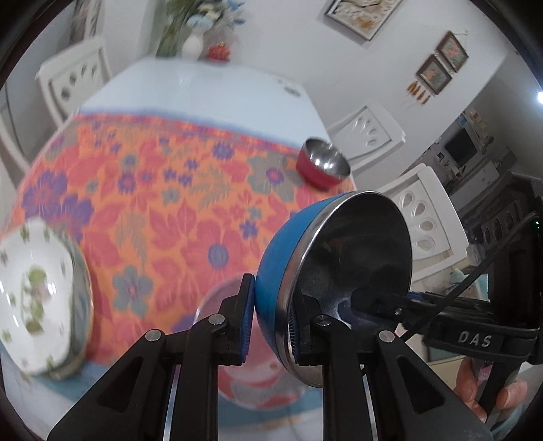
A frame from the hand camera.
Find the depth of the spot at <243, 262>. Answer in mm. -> approx. 292 mm
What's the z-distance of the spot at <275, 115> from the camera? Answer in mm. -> approx. 576 mm
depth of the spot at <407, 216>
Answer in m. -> approx. 0.599 m
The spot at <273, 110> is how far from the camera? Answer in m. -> approx. 0.589 m
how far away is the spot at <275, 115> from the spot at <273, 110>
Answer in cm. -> approx. 3.0 cm
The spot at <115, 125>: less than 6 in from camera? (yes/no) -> no
